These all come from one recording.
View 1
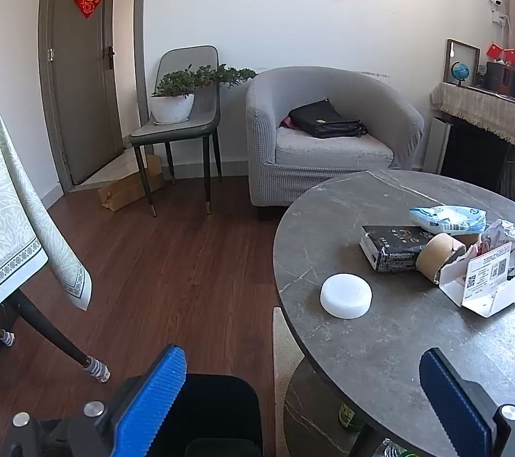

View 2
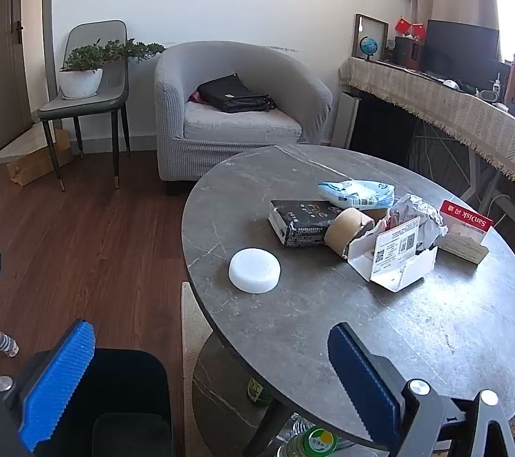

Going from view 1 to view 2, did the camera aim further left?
no
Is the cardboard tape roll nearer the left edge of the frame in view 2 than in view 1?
yes
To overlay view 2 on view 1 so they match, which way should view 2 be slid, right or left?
right
